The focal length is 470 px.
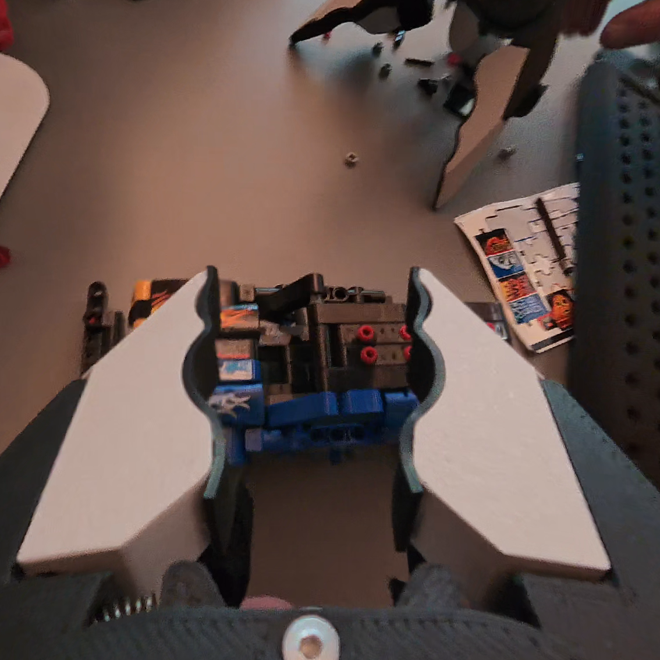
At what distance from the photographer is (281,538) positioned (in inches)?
8.41

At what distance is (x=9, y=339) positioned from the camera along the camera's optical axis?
20.5cm

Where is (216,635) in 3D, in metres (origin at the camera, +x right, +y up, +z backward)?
(-0.012, -0.033, -0.050)

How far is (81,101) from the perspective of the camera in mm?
259

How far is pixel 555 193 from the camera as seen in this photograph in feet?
1.190

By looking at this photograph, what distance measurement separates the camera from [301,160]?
297 millimetres

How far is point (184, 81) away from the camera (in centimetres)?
28.8

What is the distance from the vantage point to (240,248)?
26.0 cm

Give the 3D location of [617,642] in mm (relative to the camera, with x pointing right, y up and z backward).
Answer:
(32, -35, -55)

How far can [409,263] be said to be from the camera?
0.295 m

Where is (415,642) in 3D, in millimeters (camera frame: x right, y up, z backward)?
(9, -33, -50)

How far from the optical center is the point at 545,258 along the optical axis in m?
0.338
